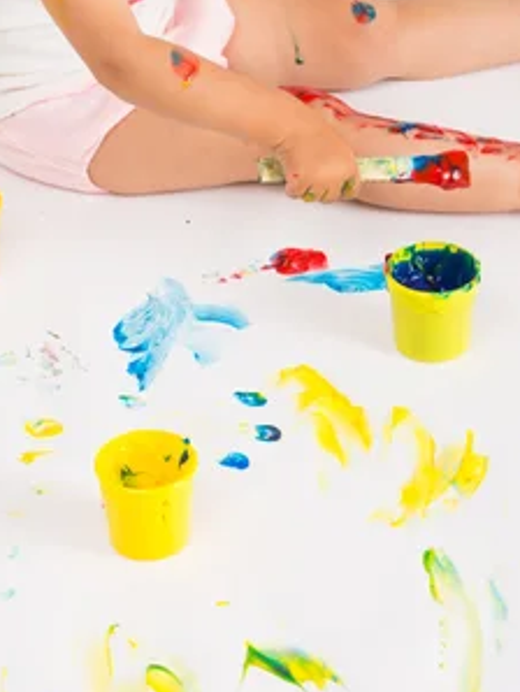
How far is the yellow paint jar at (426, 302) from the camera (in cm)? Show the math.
Edges: (432, 242), (432, 363)
Real span ≈ 12.2 cm
Span in the image = 363 - 242 = 121 px
Focal length ≈ 2130 px
Depth = focal length · real span / span in the image = 2130 · 12.2 / 121 = 214.8 cm
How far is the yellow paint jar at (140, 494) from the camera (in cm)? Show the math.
Edges: (145, 428), (145, 561)
Real span ≈ 11.7 cm
Span in the image = 561 - 428 = 133 px
Depth = focal length · real span / span in the image = 2130 · 11.7 / 133 = 187.4 cm
